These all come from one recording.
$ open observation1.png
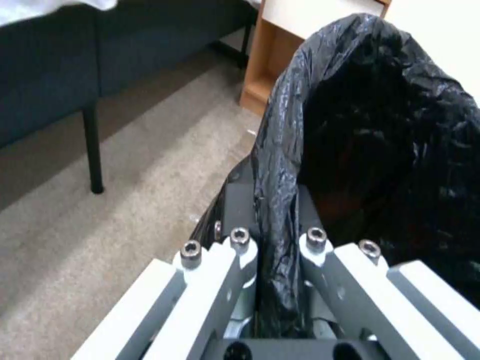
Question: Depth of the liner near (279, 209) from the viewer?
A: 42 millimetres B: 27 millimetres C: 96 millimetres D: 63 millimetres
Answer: C

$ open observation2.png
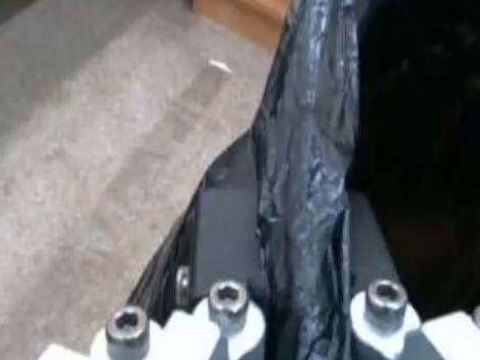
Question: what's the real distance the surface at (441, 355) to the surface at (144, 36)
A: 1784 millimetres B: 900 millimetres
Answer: B

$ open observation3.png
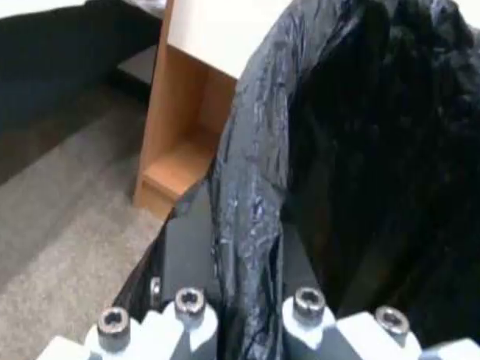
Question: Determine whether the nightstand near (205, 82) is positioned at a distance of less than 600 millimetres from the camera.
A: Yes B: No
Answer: B

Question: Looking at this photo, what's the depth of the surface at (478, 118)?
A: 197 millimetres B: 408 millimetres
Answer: A

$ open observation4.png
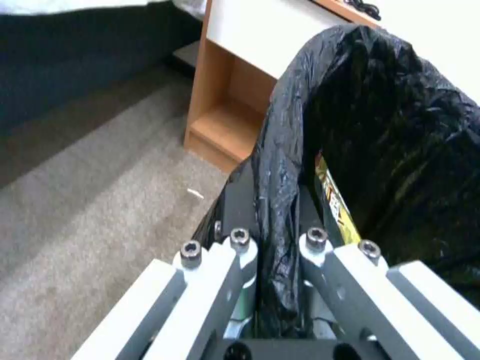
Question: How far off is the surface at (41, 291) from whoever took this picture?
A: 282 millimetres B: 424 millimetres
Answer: B

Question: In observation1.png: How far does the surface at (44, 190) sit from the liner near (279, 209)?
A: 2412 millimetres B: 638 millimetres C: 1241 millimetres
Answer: B

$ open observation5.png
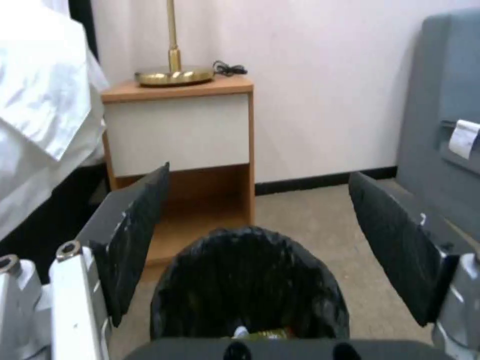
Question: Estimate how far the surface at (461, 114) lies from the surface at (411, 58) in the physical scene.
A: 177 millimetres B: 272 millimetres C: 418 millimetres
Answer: B

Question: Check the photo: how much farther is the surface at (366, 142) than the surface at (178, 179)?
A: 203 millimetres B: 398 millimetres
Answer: A

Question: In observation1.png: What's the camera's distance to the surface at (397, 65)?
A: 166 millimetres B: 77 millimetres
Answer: A

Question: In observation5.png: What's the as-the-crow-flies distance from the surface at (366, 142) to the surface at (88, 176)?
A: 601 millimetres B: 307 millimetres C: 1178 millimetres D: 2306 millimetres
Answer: C

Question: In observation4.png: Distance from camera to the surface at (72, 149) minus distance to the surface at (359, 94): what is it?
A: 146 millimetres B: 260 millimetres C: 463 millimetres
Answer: C

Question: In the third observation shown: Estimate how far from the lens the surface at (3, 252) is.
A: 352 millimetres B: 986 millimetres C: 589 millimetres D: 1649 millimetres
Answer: C

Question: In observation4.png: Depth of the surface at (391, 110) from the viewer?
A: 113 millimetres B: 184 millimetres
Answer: B

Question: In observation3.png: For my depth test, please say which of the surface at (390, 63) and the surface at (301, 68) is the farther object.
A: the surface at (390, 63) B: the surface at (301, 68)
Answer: A

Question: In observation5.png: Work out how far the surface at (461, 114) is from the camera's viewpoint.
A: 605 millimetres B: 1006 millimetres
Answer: B

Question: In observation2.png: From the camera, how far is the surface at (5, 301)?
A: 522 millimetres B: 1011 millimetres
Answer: A

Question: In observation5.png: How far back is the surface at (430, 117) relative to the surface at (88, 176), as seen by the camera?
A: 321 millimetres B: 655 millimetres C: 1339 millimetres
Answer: A

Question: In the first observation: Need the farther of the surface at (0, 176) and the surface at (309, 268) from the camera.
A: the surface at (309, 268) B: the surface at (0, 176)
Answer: B

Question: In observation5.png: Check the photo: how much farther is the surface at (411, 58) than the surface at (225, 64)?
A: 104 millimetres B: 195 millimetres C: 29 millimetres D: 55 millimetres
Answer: B

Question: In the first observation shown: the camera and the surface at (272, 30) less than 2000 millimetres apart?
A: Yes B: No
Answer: A

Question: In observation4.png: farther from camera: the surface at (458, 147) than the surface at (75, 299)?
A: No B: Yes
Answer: A

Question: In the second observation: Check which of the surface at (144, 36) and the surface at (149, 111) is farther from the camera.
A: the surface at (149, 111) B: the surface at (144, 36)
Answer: B

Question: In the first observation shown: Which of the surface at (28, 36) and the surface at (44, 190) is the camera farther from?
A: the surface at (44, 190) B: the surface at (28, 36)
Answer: A

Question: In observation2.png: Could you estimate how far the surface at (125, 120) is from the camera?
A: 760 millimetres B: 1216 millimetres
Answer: A

